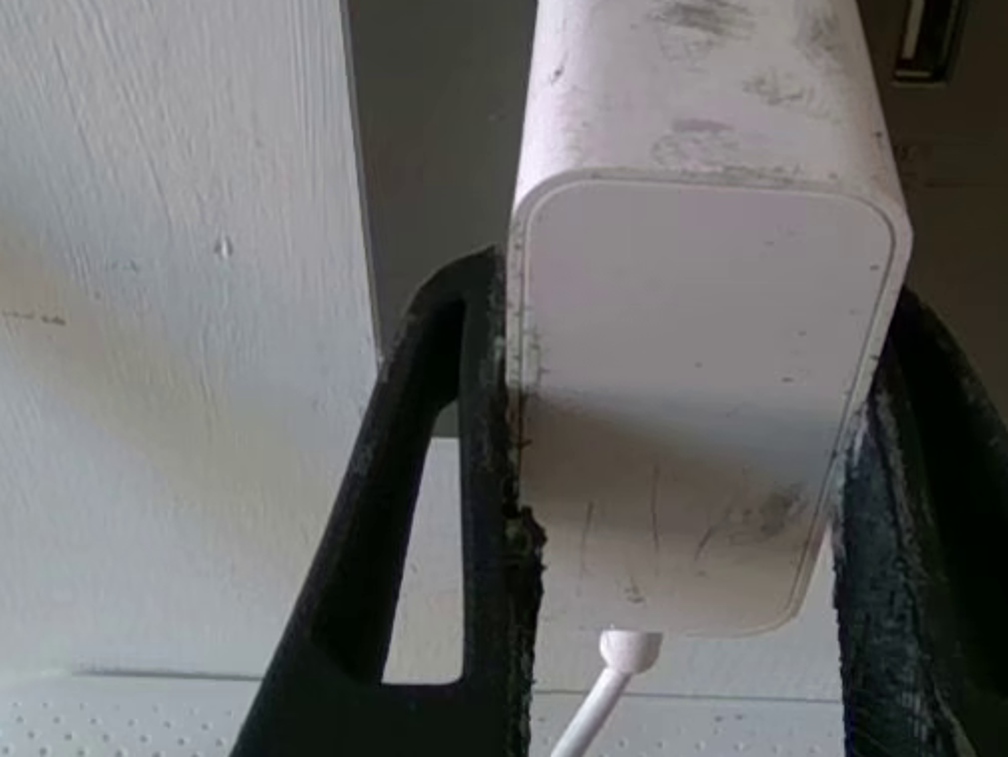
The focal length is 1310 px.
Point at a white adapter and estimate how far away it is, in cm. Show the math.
Location: (705, 234)
Edge pixels: (507, 245), (901, 281)
Apparent size = sqrt((901 - 507)^2 + (281 - 245)^2) = 396 px
True size: about 3.0 cm
Distance = focal length * true size / apparent size = 1310 * 3.0 / 396 = 9.9 cm
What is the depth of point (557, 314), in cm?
10.3
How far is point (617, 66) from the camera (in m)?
0.102
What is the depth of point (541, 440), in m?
0.111
